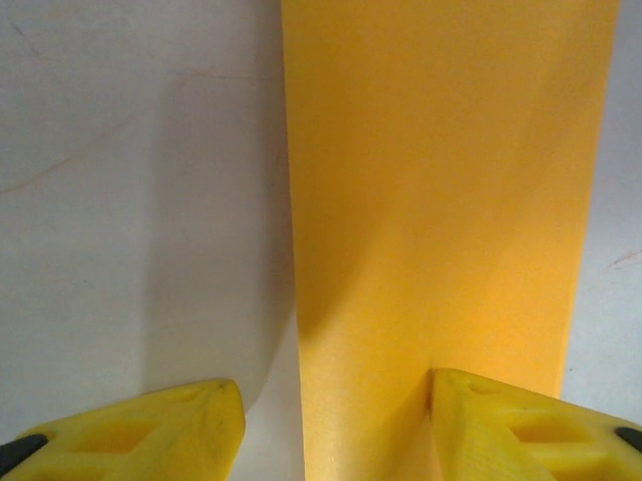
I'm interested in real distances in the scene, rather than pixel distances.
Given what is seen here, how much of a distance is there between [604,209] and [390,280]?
0.242 feet

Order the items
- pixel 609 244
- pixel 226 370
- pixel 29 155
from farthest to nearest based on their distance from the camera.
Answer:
1. pixel 609 244
2. pixel 226 370
3. pixel 29 155

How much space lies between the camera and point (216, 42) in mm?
71

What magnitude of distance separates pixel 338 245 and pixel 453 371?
0.125ft

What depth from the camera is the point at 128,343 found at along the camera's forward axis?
7.9 centimetres

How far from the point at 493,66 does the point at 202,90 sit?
63 mm

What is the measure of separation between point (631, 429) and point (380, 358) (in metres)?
0.046

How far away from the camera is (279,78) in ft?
0.248

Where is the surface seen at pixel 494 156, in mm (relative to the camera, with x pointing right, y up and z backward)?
(41, 20, -94)

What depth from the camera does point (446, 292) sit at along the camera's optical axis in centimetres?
9.7

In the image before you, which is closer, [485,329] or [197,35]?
[197,35]

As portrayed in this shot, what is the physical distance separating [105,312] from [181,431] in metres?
0.027

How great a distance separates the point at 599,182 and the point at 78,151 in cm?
12.7

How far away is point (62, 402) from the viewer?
0.077 meters

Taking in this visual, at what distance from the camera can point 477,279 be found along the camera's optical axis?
0.329 ft

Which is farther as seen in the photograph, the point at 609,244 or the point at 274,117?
the point at 609,244

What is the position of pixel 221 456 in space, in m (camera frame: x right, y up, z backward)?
(-0.022, -0.047, -0.087)

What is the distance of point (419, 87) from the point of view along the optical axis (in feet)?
0.274

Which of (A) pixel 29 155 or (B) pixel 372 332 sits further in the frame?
(B) pixel 372 332

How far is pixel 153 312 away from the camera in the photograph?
79 millimetres

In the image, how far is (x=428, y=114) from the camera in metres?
0.086

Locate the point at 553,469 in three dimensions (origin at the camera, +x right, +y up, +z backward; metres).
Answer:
(0.035, -0.034, -0.059)

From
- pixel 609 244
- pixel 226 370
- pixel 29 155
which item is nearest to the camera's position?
pixel 29 155
